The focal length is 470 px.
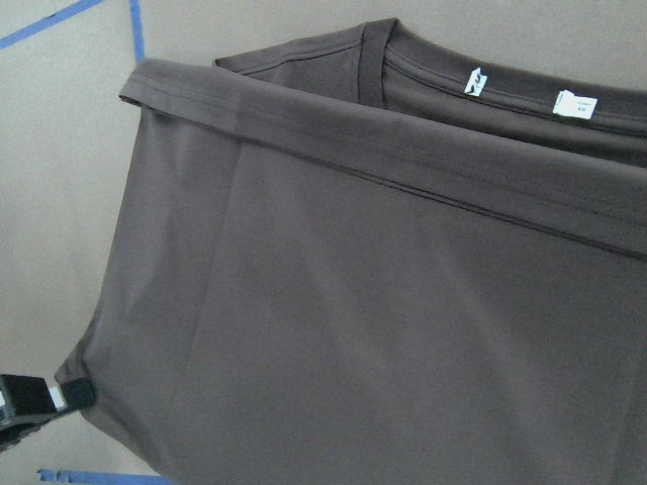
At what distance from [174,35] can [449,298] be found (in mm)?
278

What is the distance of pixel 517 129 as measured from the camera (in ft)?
0.869

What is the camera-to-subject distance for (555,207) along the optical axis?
10.06 inches

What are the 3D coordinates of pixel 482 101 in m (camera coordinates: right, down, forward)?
(0.092, -0.081, 0.272)

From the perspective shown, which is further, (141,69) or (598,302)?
(141,69)

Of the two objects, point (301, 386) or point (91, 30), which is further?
point (91, 30)

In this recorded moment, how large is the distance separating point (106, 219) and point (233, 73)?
0.157 meters

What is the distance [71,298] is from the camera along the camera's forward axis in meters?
0.388

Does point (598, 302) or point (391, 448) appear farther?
point (391, 448)

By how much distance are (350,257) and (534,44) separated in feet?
0.530

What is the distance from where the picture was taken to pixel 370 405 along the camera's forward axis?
0.290m

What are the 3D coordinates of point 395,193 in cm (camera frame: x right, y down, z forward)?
(4.4, -2.9, 28.8)

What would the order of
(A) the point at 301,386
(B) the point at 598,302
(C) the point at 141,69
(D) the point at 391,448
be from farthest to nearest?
(C) the point at 141,69 → (A) the point at 301,386 → (D) the point at 391,448 → (B) the point at 598,302

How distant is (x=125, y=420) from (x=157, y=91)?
0.831 ft

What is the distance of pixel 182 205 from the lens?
34.5 centimetres

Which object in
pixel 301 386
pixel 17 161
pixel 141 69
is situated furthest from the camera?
pixel 17 161

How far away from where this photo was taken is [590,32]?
9.91 inches

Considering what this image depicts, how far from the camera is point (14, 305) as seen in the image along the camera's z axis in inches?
16.24

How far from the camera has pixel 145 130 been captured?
14.23 inches

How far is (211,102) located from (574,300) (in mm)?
268

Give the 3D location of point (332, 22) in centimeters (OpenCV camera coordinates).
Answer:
(0.5, -14.3, 30.6)

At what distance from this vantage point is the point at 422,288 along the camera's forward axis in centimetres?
28.1

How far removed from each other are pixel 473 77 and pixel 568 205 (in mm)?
91
